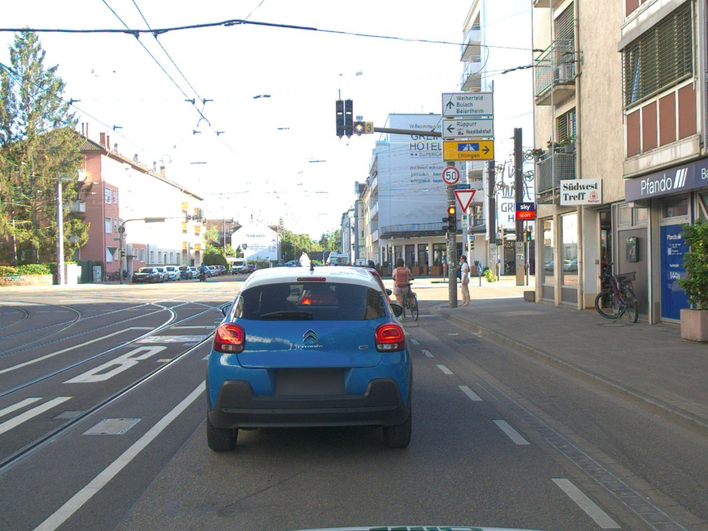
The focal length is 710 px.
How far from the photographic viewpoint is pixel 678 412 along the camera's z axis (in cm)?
683

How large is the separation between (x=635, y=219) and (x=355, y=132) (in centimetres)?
1008

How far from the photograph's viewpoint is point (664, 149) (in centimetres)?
1277

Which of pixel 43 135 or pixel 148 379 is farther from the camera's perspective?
pixel 43 135

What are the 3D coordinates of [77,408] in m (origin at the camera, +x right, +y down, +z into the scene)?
(-2.97, 1.46, 7.84)

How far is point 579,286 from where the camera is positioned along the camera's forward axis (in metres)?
18.7

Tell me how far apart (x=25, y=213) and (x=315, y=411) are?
63.2m

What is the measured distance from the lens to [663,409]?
7113 mm

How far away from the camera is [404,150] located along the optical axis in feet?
243

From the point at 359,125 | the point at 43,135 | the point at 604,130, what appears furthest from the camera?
the point at 43,135

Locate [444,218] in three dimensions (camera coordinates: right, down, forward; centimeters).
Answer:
(939, -469, 7416)

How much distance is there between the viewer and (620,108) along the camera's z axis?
16229mm

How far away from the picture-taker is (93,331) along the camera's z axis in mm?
16954

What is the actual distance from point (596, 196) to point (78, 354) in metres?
12.1

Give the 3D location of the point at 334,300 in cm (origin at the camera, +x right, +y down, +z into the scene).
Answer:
(-15, 27, 572)

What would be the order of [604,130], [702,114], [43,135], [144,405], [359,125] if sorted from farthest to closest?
[43,135] > [359,125] > [604,130] > [702,114] > [144,405]

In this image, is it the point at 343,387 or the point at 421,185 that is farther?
the point at 421,185

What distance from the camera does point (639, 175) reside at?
14.1m

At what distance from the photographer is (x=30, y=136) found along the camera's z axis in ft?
188

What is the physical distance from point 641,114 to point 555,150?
5385mm

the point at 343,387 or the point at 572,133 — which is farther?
the point at 572,133

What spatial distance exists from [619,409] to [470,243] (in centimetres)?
5136

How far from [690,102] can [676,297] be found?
3873 millimetres
